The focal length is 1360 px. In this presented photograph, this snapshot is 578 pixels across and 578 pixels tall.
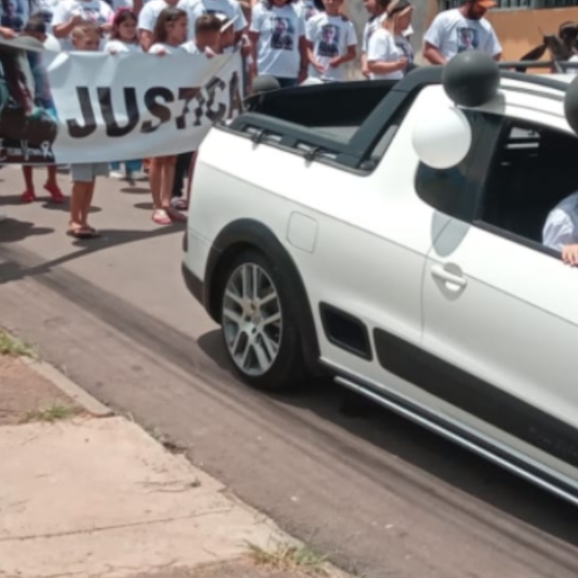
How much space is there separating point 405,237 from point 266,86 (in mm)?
1856

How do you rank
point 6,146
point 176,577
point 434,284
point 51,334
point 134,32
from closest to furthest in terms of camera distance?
1. point 176,577
2. point 434,284
3. point 51,334
4. point 6,146
5. point 134,32

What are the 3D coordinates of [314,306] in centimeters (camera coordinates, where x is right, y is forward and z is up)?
(11, 568, -7)

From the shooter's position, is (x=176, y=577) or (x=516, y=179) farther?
(x=516, y=179)

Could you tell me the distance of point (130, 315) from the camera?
7345mm

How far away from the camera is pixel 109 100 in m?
9.33

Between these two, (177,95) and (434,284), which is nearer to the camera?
(434,284)

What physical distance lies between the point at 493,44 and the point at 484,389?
6.86 meters

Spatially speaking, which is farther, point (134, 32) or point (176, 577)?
point (134, 32)

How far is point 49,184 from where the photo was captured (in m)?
10.3

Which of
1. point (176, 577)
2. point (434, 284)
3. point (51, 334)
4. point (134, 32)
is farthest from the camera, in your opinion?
point (134, 32)

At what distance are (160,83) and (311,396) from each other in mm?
4132

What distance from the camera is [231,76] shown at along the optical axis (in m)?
10.1

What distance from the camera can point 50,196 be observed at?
10423 millimetres

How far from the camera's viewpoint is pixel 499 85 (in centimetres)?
520

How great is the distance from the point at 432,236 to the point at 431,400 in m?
0.61

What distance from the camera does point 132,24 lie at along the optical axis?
1053cm

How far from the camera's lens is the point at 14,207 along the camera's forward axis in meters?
10.2

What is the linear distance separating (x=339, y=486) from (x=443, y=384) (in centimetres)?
57

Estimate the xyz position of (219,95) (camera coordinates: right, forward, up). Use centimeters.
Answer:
(-52, 1003, 144)

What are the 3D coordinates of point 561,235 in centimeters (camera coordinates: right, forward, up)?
(96, 483, 19)

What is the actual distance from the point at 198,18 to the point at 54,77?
4.80 ft

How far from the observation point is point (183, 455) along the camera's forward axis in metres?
5.37
